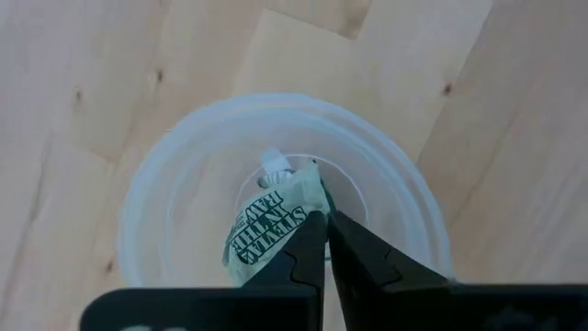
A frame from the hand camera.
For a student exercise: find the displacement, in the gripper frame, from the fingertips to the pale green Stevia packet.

The hand-frame displacement from the fingertips to the pale green Stevia packet is 19 mm to the left, 1 mm up and 4 mm forward.

